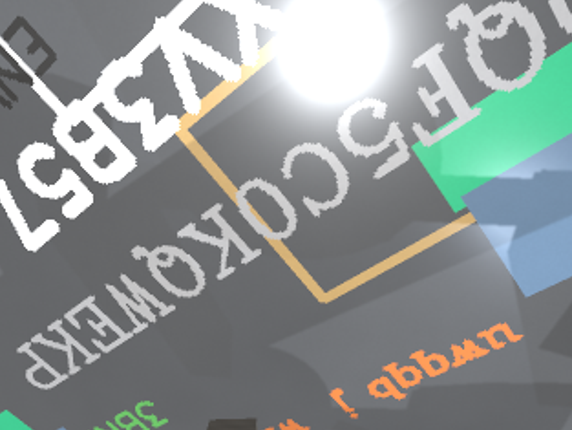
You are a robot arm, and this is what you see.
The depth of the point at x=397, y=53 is 10.1 cm.
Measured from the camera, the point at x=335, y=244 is 12.1 cm away.
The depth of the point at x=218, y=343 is 13.8 cm.
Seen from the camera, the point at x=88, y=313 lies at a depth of 13.8 cm.
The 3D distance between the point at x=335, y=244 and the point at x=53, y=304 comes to 8.5 cm.
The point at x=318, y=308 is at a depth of 12.9 cm.
